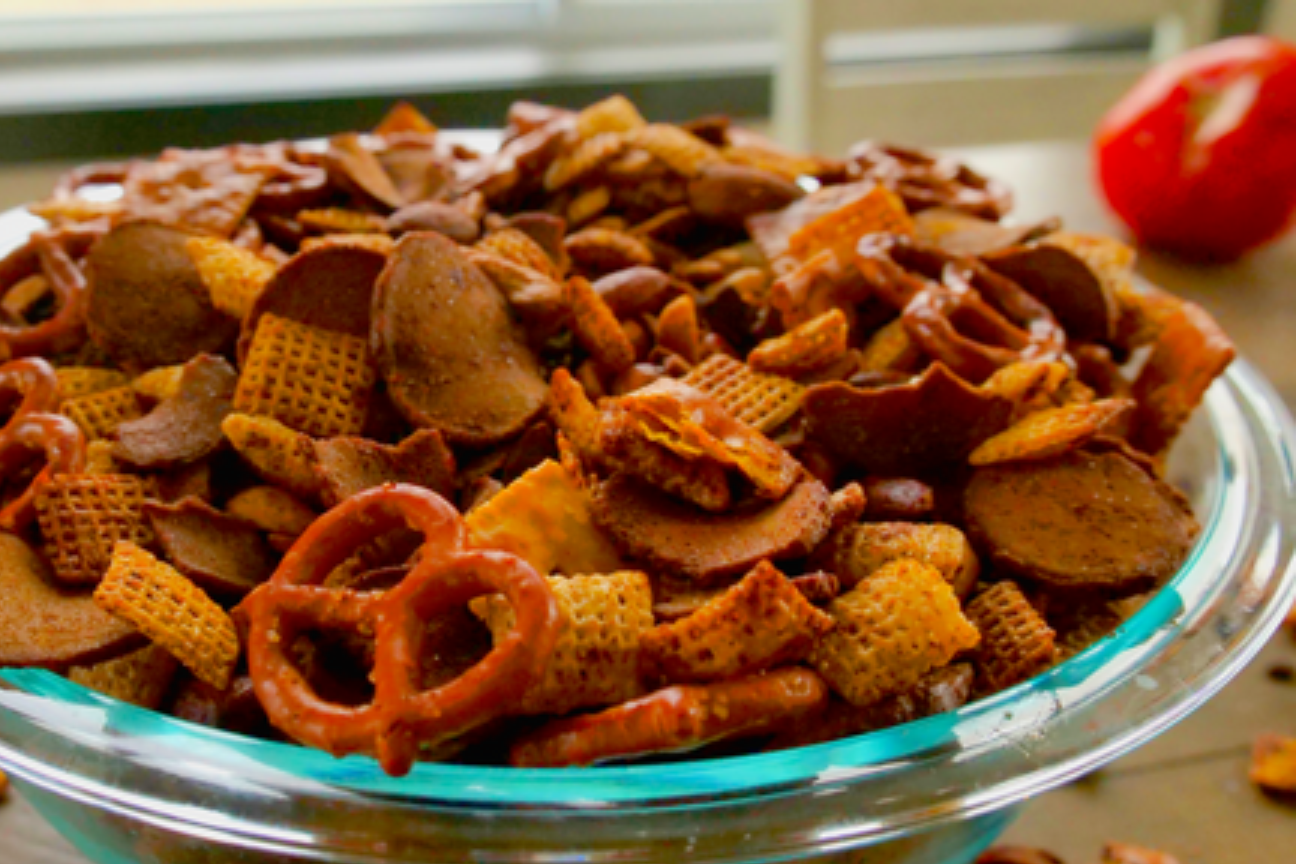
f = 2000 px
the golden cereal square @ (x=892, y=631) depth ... 296mm.
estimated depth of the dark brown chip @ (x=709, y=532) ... 314mm.
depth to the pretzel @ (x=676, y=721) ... 279mm.
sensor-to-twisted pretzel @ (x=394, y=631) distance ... 280mm.
